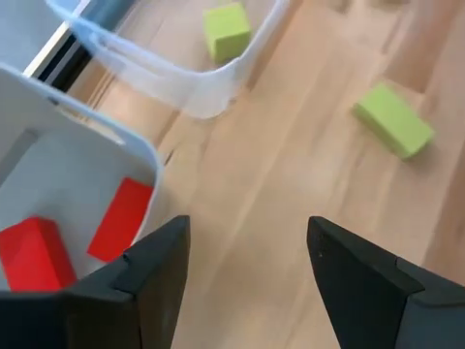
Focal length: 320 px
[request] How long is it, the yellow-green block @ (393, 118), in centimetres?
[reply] 6.1 cm.
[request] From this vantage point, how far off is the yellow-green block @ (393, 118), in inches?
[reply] 9.7 in.
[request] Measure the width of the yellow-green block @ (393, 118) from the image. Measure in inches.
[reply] 1.4 in.
